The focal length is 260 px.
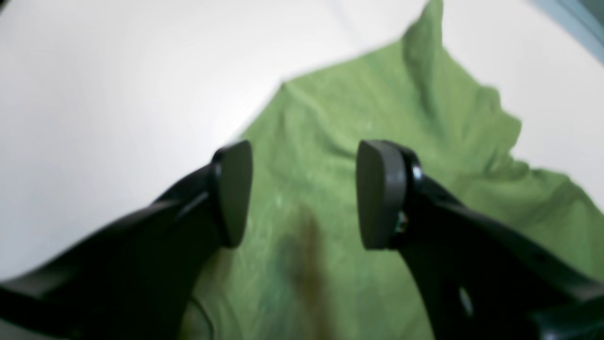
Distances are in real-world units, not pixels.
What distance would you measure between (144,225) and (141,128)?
152 millimetres

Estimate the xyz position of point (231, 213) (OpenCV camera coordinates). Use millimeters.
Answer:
(-27, 15, 93)

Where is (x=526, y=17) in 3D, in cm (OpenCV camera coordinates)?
(27.4, -19.4, 31.5)

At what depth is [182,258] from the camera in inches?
2.84

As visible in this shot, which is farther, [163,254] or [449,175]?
[449,175]

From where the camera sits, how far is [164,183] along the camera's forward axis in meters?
0.181

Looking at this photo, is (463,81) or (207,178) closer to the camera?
(207,178)

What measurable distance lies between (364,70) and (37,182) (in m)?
0.261

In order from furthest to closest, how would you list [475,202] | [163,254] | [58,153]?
[475,202] → [58,153] → [163,254]

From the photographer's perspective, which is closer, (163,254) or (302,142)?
(163,254)

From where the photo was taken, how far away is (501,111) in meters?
0.267

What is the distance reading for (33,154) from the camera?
161mm

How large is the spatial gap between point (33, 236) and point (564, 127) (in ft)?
1.590

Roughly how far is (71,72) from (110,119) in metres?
0.040

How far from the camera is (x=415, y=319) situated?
8.14 inches

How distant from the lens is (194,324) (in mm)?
174

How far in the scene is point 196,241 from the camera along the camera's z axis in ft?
0.257

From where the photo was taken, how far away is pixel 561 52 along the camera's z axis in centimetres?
31.6

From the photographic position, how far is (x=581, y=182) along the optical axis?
0.272 m

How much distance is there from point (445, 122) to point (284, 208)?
6.82 inches

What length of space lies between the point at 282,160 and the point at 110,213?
123 millimetres

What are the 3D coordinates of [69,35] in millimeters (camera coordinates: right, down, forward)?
(-166, -96, 176)

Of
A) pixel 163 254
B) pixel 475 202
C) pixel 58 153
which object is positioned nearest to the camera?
pixel 163 254
